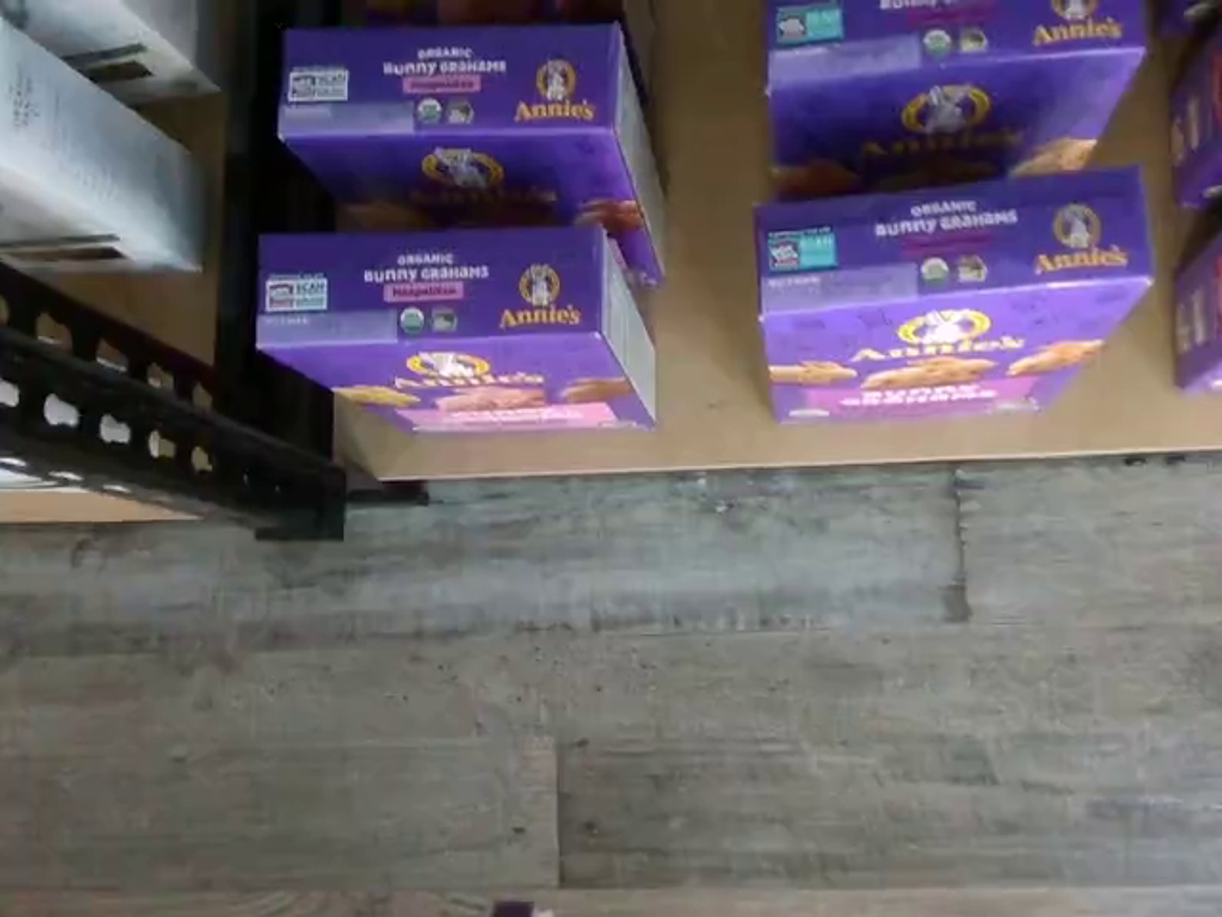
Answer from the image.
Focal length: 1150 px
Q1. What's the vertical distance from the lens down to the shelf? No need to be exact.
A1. The camera is at 614 mm.

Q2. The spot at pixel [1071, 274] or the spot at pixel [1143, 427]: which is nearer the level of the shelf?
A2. It's the spot at pixel [1143, 427].

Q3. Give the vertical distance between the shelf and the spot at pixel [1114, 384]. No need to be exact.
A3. It's 0 mm up.

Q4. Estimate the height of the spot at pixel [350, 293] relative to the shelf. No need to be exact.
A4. Its height is 202 mm.

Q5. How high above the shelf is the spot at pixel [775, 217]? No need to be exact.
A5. Its height is 200 mm.

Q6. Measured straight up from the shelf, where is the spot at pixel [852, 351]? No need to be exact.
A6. Its height is 149 mm.

